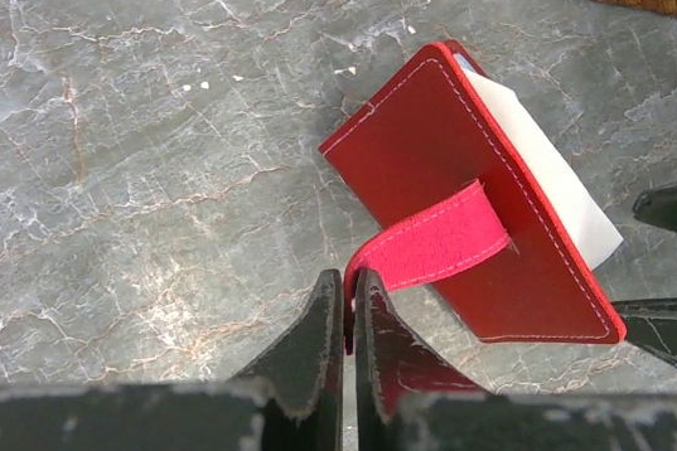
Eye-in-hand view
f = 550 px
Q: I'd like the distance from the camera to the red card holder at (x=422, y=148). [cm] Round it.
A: about 17 centimetres
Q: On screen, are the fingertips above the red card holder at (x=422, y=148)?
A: no
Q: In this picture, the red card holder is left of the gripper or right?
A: right
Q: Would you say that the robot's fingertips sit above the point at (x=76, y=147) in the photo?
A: no
